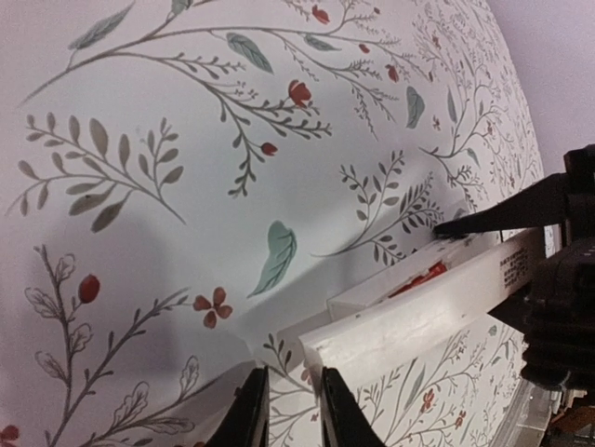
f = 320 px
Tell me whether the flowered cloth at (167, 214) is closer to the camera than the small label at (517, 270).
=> Yes
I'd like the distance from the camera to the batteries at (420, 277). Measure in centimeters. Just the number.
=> 12.0
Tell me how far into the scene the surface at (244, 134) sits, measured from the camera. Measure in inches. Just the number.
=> 4.2
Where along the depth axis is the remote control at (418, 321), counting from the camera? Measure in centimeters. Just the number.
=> 10.5
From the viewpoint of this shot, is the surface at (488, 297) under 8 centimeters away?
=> No
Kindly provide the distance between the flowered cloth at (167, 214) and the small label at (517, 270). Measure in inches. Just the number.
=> 6.0
